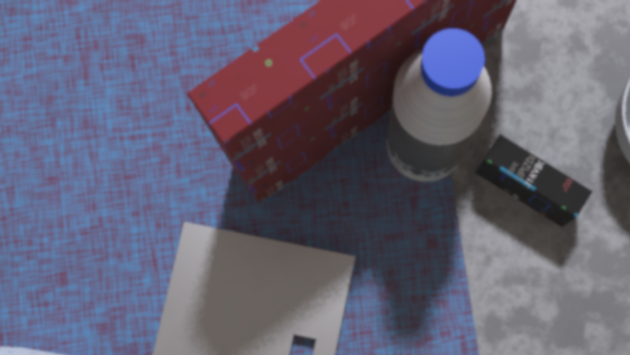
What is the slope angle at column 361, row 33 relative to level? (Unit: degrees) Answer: About 0 deg
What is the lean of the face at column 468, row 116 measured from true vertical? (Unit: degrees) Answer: About 23 deg
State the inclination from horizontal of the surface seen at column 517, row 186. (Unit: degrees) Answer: About 89 deg
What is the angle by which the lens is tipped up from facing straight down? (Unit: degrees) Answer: About 13 deg
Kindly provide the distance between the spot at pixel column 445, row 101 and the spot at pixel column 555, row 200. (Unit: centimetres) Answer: About 13.0 cm
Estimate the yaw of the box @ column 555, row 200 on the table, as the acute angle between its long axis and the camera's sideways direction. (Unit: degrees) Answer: About 34 deg
